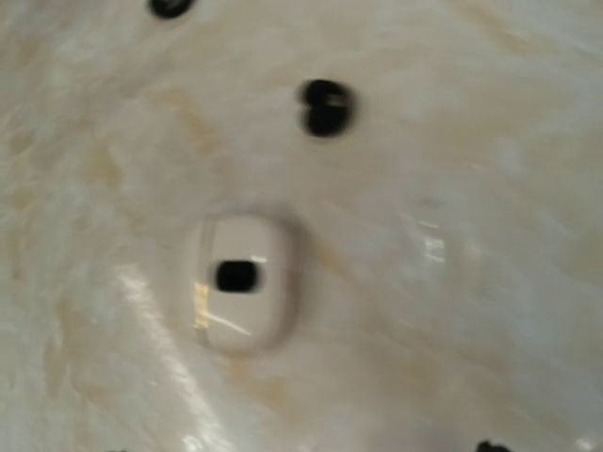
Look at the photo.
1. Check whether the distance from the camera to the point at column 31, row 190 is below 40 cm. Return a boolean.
true
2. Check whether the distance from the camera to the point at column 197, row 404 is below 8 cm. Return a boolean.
false
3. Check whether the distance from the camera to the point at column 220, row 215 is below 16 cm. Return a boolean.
false
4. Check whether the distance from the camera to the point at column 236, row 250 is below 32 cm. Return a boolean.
true
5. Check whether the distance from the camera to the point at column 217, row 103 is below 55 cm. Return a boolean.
true
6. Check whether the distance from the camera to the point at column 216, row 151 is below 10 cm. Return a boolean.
false
